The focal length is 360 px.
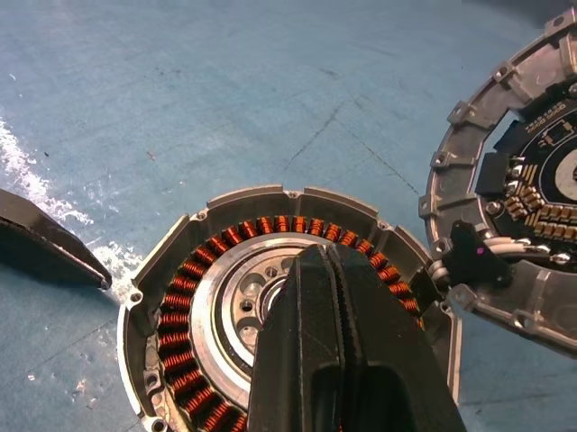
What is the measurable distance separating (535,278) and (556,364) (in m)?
0.071

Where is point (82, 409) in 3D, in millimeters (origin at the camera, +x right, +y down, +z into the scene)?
(-63, 60, 110)

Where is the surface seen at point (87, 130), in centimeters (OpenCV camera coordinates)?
(-10.9, -4.8, 19.5)

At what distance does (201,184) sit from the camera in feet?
0.577

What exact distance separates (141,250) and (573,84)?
158mm

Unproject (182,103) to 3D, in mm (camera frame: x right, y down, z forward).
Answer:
(-63, -71, 220)

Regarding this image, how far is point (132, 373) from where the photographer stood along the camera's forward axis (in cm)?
9.2

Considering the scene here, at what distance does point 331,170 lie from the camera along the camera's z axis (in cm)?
19.0

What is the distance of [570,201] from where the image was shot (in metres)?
0.093

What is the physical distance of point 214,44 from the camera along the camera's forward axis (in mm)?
274

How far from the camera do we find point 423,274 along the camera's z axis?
0.116 m

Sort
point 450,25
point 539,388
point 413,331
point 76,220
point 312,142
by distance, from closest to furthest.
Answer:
point 413,331, point 539,388, point 76,220, point 312,142, point 450,25

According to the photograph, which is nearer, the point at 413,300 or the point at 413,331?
the point at 413,331

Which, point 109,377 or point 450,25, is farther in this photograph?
point 450,25

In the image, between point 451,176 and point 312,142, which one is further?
point 312,142

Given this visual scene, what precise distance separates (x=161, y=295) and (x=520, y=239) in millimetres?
107

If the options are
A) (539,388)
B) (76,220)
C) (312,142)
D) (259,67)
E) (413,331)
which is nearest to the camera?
(413,331)

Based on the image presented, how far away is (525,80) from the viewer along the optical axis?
108 mm

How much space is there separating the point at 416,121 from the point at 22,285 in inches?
8.87

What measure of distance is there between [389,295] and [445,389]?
0.021 metres

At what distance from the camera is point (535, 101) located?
0.104 meters

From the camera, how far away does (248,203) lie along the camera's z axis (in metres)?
0.131

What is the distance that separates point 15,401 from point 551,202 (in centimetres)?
16.9
